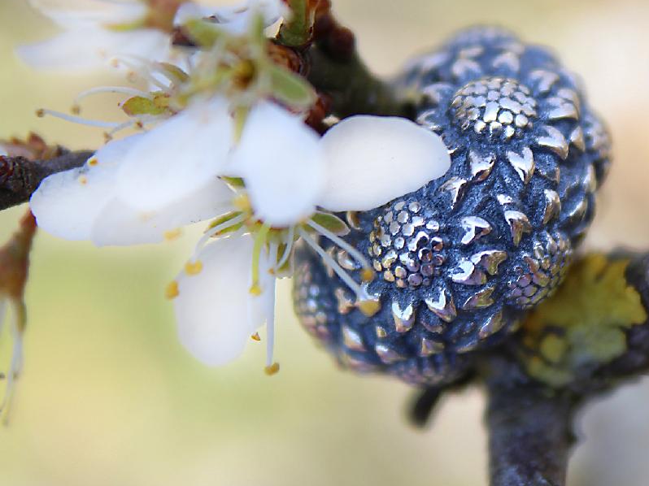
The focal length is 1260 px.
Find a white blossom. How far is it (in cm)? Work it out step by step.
Location: (242, 205)
Edge pixels: (47, 231), (447, 162)
Apparent span = sqrt((447 - 47)^2 + (231 - 162)^2) = 406 px
Actual span ≈ 1.4 cm
Depth = focal length * actual span / apparent span = 1260 * 1.4 / 406 = 4.3 cm
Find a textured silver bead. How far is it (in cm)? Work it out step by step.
Location: (468, 213)
Edge pixels: (375, 369), (558, 62)
Apparent span = sqrt((558 - 375)^2 + (369 - 62)^2) = 357 px
Actual span ≈ 1.3 cm
Depth = focal length * actual span / apparent span = 1260 * 1.3 / 357 = 4.6 cm
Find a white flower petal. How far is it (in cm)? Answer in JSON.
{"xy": [94, 47], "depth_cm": 4.7}
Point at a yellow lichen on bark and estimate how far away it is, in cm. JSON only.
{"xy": [581, 321], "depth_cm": 5.4}
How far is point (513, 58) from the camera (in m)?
0.051
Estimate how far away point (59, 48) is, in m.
0.047
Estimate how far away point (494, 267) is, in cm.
4.6
